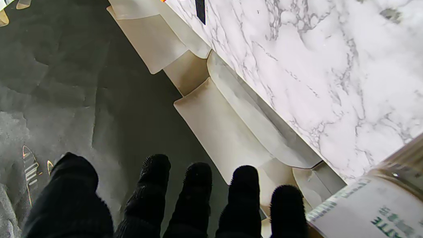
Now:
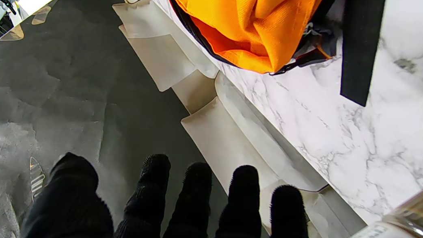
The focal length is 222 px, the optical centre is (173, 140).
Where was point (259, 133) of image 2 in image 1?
[252, 112]
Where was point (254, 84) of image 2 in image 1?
[244, 58]
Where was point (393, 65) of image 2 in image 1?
[379, 17]
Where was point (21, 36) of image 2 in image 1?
[6, 22]
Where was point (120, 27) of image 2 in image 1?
[108, 8]
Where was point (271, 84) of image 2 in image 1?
[261, 56]
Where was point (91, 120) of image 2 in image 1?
[82, 106]
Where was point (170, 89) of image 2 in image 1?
[162, 71]
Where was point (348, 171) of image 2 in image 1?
[337, 140]
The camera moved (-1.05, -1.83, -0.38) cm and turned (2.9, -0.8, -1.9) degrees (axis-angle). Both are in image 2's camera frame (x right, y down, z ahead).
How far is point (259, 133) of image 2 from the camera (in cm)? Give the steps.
Match in image 1: (252, 112)
Lens distortion: small
With the camera's turn undone = (252, 112) rotated by (-2.9, 0.8, 1.9) degrees = (256, 126)
Disparity in y = 126 - 133 = -7 px, too small to triangulate
Depth by eye ≈ 63.7 cm
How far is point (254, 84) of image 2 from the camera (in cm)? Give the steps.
Match in image 1: (244, 58)
Lens distortion: small
With the camera's turn undone = (244, 58) rotated by (-2.9, 0.8, 1.9) degrees = (249, 73)
Disparity in y = 73 - 84 = -11 px
Pixels from centre = 73 - 140 = -67 px
Depth = (focal length · move down - pixels from centre · move ahead) / disparity = (222 · (-1.83) - (-67) · (-0.38)) / (-11) = (-406.26 - 25.46) / (-11) = -431.72 / (-11) = 39.2 cm
